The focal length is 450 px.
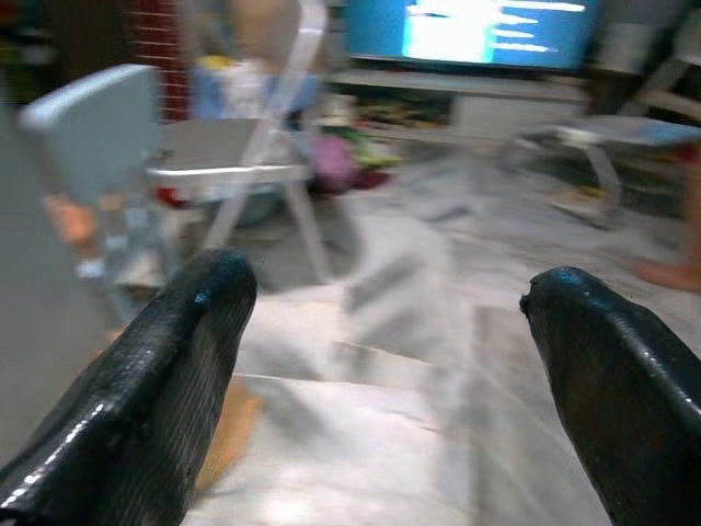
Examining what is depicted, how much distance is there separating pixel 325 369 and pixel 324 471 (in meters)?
0.243

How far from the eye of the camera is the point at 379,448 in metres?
0.902

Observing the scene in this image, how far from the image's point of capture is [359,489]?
84.2 cm

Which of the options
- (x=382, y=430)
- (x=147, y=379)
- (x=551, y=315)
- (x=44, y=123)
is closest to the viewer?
(x=147, y=379)

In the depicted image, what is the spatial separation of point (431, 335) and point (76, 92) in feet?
3.021

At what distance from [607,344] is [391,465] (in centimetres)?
89.5

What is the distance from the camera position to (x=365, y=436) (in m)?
0.923

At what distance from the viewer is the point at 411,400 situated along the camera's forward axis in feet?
3.260

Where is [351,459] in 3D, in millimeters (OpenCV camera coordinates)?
(-1, 400, 885)

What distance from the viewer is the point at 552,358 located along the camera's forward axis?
3.64 inches

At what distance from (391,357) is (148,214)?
673mm

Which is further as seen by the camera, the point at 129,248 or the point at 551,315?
the point at 129,248

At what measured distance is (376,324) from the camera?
1.180 metres

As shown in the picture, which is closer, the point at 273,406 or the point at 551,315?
the point at 551,315

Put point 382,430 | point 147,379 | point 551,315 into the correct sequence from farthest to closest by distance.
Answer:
1. point 382,430
2. point 551,315
3. point 147,379

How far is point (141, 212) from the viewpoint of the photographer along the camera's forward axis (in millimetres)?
1013

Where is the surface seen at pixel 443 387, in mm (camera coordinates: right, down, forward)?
(211, 295, 1022)

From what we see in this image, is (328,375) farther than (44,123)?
Yes

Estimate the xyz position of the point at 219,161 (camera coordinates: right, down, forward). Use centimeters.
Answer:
(-31.1, -22.9, 104.8)

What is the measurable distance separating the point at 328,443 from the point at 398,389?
20.4 centimetres

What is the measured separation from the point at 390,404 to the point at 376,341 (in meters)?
0.189

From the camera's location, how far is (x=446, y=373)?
105.7 centimetres

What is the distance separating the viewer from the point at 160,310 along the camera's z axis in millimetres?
69
